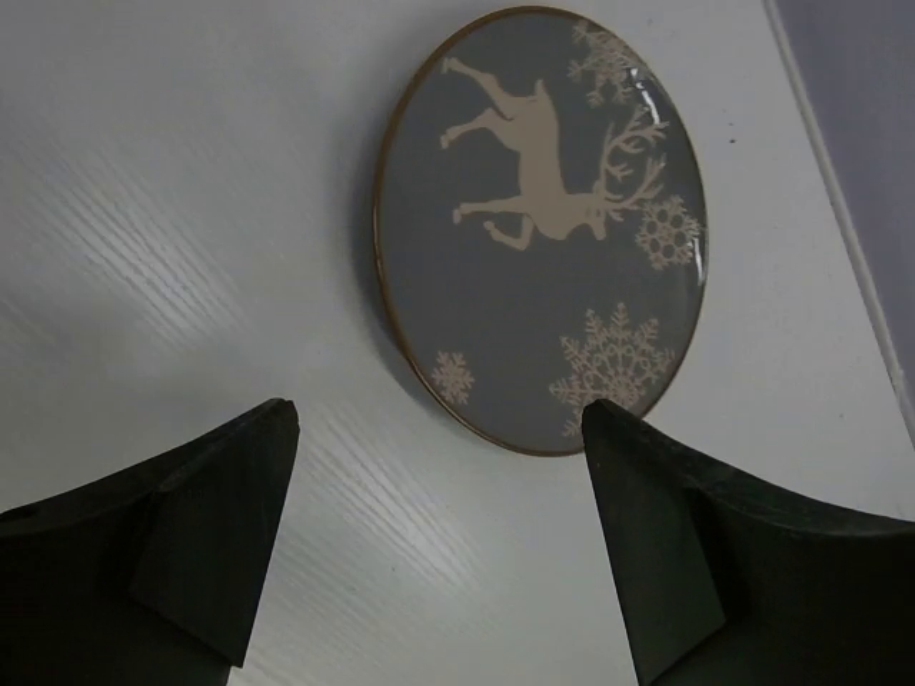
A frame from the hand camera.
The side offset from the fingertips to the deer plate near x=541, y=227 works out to 4.6 cm right.
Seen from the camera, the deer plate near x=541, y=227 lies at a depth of 27.6 cm.
